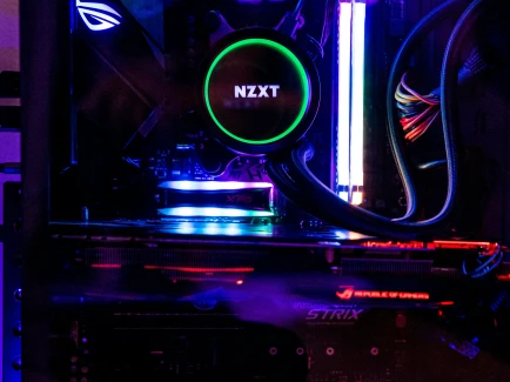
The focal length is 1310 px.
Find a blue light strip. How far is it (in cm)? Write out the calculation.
Pixel: (214, 186)
Edge pixels: (158, 186), (272, 186)
Apparent span = 272 - 158 = 114 px
True span ≈ 7.2 cm
Distance from the camera = focal length · true span / apparent span = 1310 · 7.2 / 114 = 82.7 cm
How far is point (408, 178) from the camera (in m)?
0.83
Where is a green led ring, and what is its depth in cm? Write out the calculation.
Pixel: (294, 65)
Edge pixels: (236, 41), (288, 133)
Apparent span = √((288 - 236)² + (133 - 41)²) = 106 px
True span ≈ 6.4 cm
Distance from the camera = focal length · true span / apparent span = 1310 · 6.4 / 106 = 79.1 cm
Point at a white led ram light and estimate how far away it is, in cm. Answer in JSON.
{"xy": [350, 94], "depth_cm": 83.6}
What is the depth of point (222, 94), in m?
0.80
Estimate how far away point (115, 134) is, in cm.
81.4
